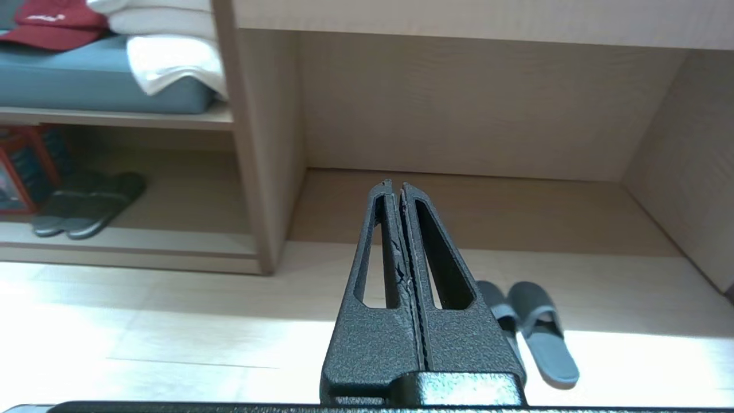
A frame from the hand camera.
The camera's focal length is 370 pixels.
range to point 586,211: 123 centimetres
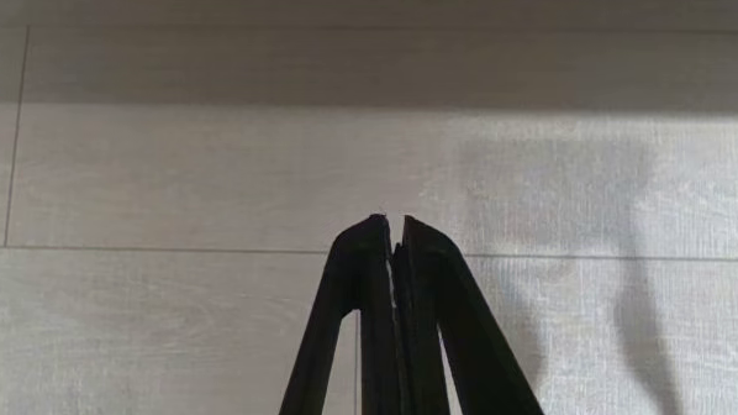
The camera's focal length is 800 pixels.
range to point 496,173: 67 centimetres
